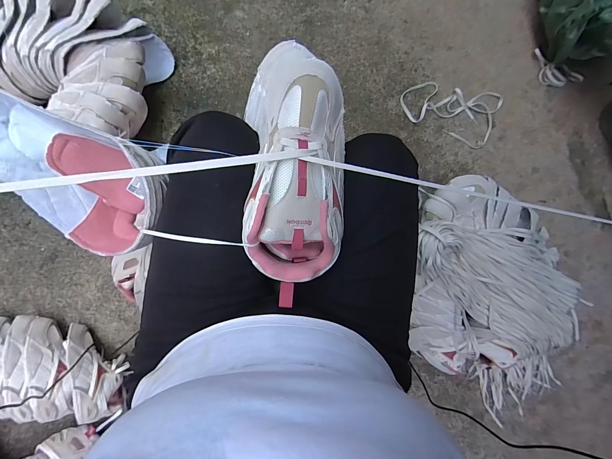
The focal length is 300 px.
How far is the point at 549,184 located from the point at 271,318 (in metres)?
0.937

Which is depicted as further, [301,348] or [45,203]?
[45,203]

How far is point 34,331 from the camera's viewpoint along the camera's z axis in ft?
2.289

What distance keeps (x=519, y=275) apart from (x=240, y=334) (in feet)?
2.227

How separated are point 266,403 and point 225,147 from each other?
0.267 meters

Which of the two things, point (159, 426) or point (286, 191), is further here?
point (286, 191)

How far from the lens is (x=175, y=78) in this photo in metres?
0.776

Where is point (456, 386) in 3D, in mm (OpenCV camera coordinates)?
(437, 456, 867)

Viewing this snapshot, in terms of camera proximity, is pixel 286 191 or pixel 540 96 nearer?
pixel 286 191

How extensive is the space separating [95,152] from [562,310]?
1.002m

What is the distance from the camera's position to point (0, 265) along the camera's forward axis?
0.763 m

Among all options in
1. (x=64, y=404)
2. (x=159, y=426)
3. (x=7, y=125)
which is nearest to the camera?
(x=159, y=426)

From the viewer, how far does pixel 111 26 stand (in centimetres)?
65.2

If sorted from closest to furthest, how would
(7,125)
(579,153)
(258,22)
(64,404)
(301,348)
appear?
(301,348) < (7,125) < (64,404) < (258,22) < (579,153)

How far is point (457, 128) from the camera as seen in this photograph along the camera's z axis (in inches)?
32.84

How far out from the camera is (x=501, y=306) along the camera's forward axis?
0.699 m

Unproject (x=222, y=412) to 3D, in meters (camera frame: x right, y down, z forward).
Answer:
(-0.057, 0.125, 0.204)

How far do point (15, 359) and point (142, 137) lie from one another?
58.5 cm

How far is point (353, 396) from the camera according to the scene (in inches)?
9.26

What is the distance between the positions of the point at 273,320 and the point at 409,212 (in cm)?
22.4

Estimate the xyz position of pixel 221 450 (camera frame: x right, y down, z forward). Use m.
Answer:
(-0.052, 0.136, 0.184)

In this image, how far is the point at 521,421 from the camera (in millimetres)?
893

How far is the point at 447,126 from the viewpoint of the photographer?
32.73 inches
